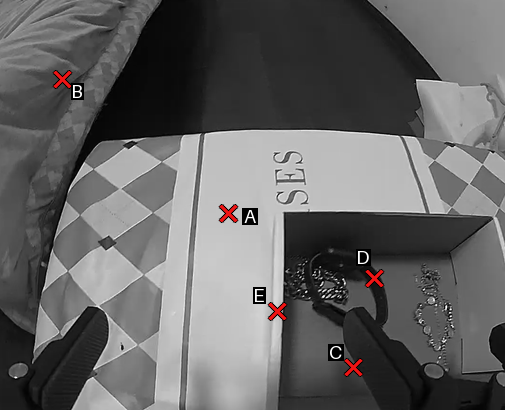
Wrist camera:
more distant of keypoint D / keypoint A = Keypoint A
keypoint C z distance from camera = 19 cm
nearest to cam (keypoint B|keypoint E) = Keypoint E
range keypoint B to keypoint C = 48 cm
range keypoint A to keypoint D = 14 cm
